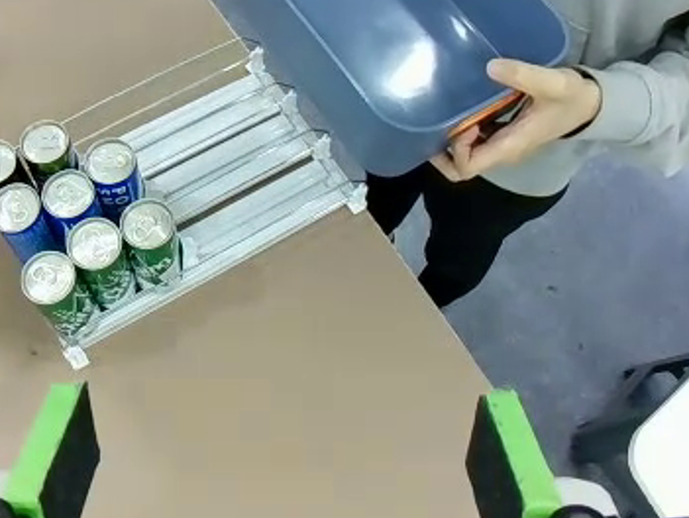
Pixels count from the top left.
**From where the camera stands, is the spot at pixel x=397, y=99 or the spot at pixel x=216, y=254 closer? Tell me briefly.**
The spot at pixel x=397, y=99 is nearer the lens.

**Is the spot at pixel x=20, y=238 farther from the camera than the spot at pixel x=75, y=4, or is it the other way around? Tell me briefly.**
The spot at pixel x=75, y=4 is further away.

**Length of the straight line joining the spot at pixel x=75, y=4 and the spot at pixel x=216, y=254, in centimeters? Roughly is fine. Tell me briefly.**
~43 cm

**Work out how far the spot at pixel x=289, y=409 is from the camera's viewpoint. Measure in centimeters. Roughly is fine. Tell me briefly.**
Somewhere near 73 cm.

